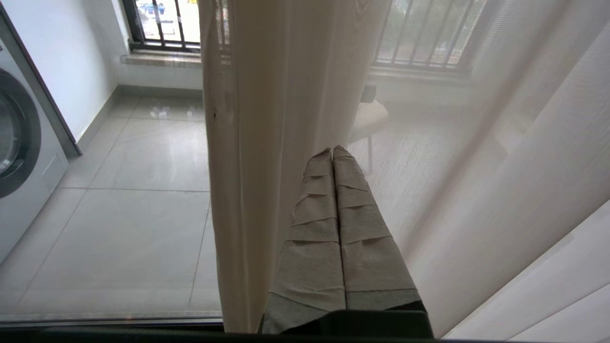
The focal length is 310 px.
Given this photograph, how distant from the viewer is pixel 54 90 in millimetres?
1383

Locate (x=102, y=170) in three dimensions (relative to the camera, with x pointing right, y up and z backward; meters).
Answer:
(-1.036, 0.008, -1.535)

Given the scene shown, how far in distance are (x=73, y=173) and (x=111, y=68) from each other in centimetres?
74.8

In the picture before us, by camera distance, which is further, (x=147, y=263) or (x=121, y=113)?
(x=121, y=113)

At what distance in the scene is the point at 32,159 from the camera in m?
1.207

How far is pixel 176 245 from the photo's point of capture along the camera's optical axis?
4.250ft

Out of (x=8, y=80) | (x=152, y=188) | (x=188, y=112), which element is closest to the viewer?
(x=8, y=80)

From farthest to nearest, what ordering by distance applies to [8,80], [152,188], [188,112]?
[188,112]
[152,188]
[8,80]

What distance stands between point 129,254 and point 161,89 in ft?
3.916

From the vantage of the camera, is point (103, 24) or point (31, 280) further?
point (103, 24)

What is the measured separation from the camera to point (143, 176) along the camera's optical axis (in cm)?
154.1

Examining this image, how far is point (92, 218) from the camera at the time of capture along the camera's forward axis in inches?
52.61

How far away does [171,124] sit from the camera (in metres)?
1.840

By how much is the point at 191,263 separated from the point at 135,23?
1489 mm

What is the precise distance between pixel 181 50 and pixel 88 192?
1031 millimetres

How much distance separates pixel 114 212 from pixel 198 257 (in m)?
0.465

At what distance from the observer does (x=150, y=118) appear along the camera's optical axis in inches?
73.27

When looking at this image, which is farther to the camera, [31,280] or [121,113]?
[121,113]

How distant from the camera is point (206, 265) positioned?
1.250 m

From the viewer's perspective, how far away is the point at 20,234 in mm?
1202

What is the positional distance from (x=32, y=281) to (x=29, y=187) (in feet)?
1.216

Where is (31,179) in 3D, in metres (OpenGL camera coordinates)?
(-1.119, -0.031, -1.228)

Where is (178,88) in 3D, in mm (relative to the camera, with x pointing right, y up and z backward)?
(-851, 550, -2022)
